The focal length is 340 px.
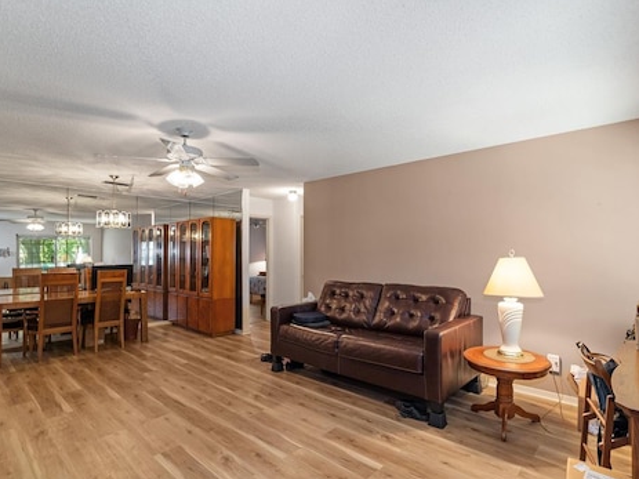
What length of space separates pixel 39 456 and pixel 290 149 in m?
3.11

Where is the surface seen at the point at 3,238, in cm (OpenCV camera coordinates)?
(-497, 1, 595)

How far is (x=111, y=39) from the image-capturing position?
1914 millimetres

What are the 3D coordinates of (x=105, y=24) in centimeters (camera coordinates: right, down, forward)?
(-100, -101, 179)

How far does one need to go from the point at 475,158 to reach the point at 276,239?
13.8 feet

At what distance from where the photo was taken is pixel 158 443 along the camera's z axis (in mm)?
2354

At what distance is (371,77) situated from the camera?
217 centimetres

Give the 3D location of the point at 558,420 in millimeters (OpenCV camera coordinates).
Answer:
(1882, 1421, 2448)

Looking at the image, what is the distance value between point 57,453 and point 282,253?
183 inches

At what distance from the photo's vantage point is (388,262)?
4.15 meters

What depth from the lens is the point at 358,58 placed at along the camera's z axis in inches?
77.5

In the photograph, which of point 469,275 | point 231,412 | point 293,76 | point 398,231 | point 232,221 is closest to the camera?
point 293,76

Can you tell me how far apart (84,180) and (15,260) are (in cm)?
232

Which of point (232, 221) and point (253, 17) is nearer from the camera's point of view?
point (253, 17)

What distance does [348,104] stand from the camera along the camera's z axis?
2566mm

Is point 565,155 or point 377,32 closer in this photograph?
point 377,32

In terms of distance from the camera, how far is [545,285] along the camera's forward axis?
2900 mm

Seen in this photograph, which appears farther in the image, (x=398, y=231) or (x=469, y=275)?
(x=398, y=231)

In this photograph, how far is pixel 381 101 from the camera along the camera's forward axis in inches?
98.2

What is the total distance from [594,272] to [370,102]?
231cm

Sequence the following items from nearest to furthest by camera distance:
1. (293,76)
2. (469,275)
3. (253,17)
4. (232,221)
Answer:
1. (253,17)
2. (293,76)
3. (469,275)
4. (232,221)

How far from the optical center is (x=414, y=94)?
236 centimetres

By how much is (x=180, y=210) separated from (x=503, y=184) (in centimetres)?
575
